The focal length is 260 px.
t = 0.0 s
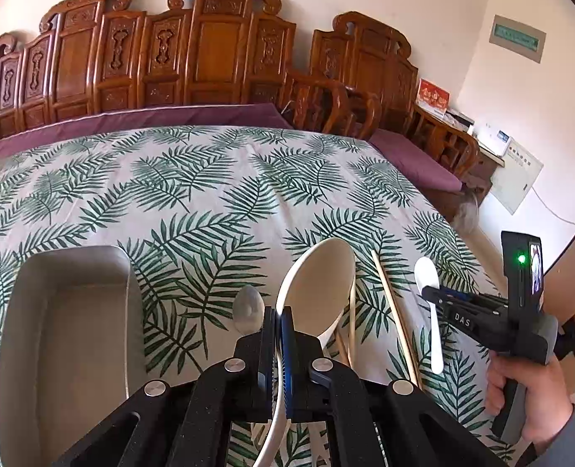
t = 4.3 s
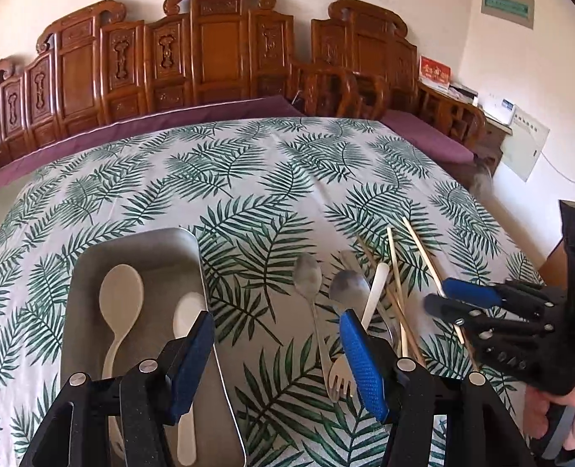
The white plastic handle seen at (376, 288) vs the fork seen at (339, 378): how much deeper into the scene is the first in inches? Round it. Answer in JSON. {"result_in": 2}
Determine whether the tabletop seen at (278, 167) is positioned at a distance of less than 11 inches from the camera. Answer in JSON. {"result": false}
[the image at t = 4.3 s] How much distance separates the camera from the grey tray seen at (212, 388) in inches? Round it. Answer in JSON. {"result_in": 6}
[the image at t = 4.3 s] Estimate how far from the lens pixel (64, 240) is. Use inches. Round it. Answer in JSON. {"result_in": 10}
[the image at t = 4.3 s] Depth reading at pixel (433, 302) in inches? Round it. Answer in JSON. {"result_in": 7}
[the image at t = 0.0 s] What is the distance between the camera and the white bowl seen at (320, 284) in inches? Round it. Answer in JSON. {"result_in": 6}
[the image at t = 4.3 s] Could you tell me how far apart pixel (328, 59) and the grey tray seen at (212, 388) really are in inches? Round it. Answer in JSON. {"result_in": 56}
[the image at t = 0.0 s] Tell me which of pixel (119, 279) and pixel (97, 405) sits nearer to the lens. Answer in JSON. {"result": "pixel (97, 405)"}
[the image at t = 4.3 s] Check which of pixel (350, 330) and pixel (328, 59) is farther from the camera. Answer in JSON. {"result": "pixel (328, 59)"}
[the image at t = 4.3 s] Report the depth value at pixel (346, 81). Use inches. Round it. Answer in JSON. {"result_in": 26}
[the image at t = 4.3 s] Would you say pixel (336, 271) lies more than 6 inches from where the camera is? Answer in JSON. {"result": true}
